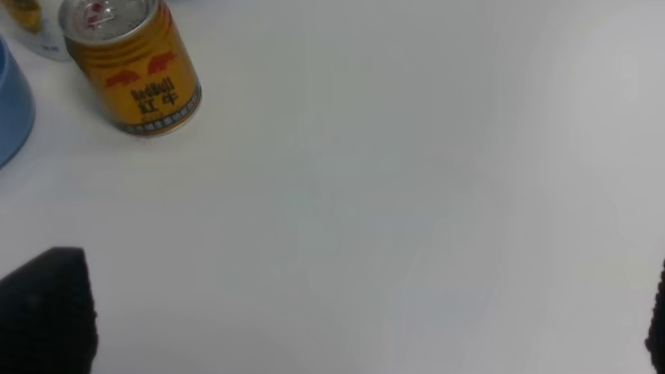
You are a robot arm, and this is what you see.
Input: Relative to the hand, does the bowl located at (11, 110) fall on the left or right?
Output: left
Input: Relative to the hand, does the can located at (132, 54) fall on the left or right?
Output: left
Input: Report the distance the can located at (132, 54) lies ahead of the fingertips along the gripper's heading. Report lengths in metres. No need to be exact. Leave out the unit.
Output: 0.30
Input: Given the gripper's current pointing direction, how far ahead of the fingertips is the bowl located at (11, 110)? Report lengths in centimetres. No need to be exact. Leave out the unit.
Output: 33
